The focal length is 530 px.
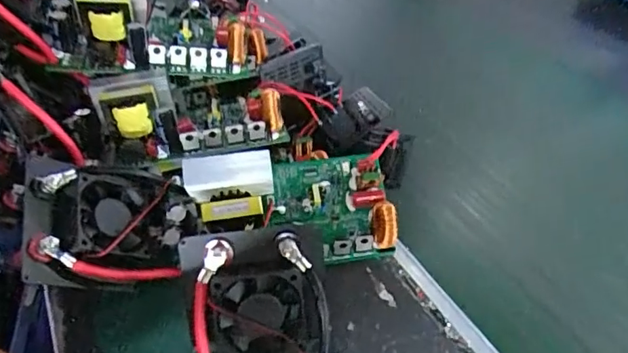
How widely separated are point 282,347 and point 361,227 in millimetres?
144

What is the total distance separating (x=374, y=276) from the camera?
0.451 meters

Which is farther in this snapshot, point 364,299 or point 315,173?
point 315,173

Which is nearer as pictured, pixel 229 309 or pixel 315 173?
pixel 229 309

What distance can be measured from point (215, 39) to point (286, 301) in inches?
13.36

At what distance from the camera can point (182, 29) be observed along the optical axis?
1.920 ft

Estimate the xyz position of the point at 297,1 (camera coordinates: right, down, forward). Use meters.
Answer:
(-0.037, -0.409, 1.252)

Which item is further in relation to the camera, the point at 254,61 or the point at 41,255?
the point at 254,61

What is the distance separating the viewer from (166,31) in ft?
1.980

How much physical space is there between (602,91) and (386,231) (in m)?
0.715

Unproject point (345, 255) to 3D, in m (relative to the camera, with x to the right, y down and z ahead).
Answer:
(0.028, 0.069, 0.456)

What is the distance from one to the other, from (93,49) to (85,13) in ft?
0.117

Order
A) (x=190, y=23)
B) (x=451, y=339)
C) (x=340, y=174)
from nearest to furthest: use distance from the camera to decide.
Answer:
(x=451, y=339), (x=340, y=174), (x=190, y=23)

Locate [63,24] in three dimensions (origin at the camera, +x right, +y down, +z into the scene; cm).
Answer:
(-24.4, -14.9, 53.7)

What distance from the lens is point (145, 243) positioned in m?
0.431

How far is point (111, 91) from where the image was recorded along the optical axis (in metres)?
0.494

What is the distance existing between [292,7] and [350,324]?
3.323 ft

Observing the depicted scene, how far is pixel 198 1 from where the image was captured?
0.676 metres

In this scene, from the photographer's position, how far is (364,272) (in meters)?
0.458

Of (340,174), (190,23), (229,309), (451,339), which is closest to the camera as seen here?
(229,309)

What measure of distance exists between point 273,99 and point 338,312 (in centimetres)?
20.1

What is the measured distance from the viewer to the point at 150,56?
54.9 cm

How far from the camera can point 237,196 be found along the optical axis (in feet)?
1.396
